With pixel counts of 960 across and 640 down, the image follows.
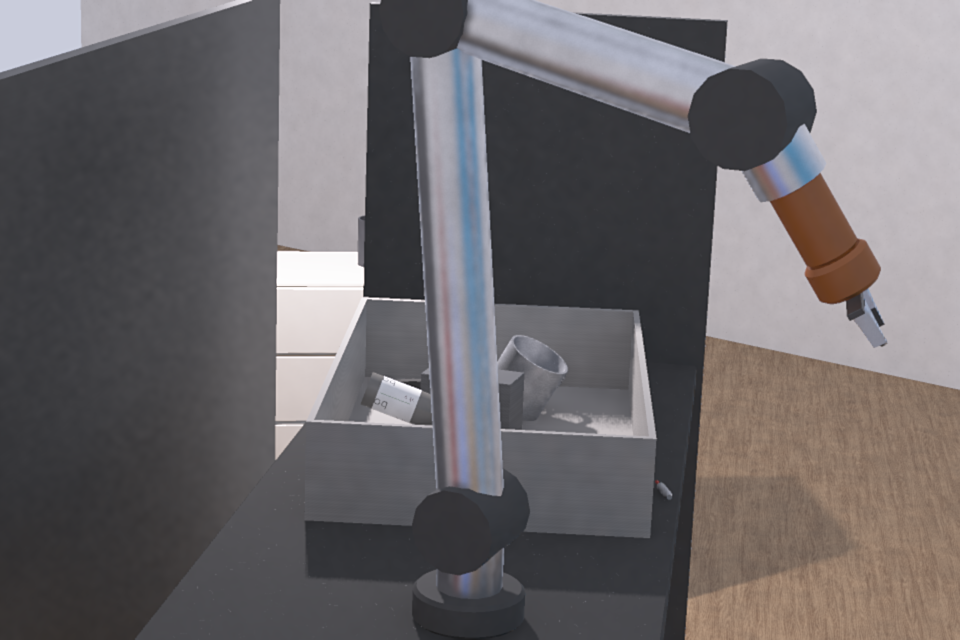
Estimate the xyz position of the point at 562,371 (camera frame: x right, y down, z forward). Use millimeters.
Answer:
(113, 70, 2605)

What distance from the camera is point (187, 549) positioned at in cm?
260.2

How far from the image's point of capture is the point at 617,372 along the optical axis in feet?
9.067

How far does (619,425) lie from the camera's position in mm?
2600

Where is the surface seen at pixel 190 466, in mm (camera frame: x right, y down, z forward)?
(-393, 199, 2587)

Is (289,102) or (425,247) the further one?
(289,102)

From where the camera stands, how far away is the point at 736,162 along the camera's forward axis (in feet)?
5.332

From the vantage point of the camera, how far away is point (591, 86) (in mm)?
1713

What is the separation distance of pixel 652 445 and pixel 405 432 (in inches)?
11.10

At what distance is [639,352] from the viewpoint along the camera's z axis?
2525mm

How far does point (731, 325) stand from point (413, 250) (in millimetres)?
3137

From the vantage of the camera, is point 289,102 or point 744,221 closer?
point 744,221

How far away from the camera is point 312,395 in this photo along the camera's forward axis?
143.42 inches

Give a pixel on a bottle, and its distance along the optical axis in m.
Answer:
(398, 400), 2.366 m

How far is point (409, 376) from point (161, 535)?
0.478m

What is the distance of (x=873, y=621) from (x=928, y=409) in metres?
1.572

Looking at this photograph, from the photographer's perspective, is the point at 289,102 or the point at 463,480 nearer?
the point at 463,480

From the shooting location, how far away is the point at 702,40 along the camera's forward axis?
2798 mm
